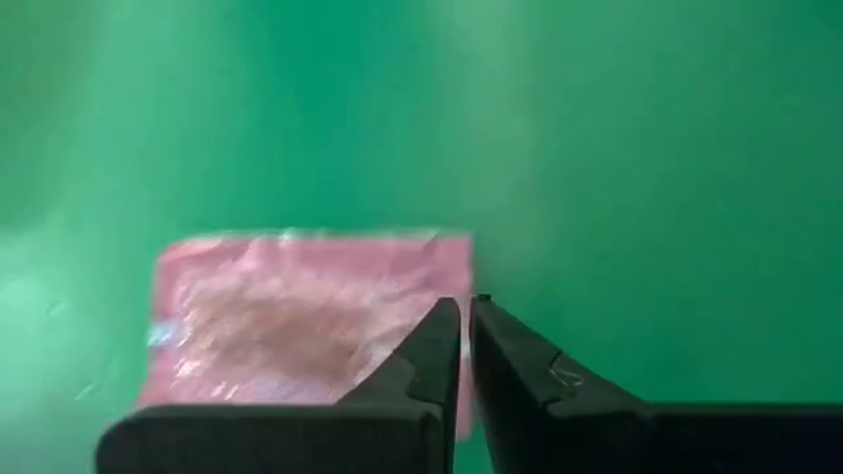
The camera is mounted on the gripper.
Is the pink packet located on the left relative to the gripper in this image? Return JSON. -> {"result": true}
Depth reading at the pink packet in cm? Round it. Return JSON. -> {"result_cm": 14}
